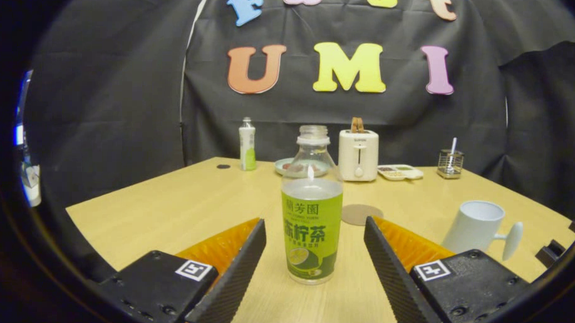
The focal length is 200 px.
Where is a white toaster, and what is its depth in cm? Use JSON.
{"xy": [357, 154], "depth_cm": 59.5}
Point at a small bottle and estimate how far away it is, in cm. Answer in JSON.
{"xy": [248, 143], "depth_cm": 68.7}
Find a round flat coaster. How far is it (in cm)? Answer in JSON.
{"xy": [361, 215], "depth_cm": 38.5}
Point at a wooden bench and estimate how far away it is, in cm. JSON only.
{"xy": [162, 211], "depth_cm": 30.5}
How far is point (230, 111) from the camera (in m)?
0.913
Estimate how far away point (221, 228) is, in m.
0.301
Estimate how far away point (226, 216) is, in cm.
34.6
